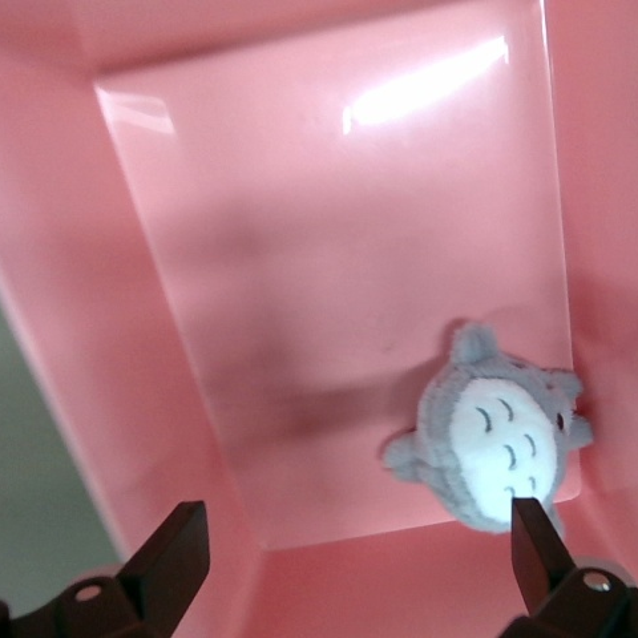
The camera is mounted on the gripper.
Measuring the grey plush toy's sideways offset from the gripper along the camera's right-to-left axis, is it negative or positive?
negative
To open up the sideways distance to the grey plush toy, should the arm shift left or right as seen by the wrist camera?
left
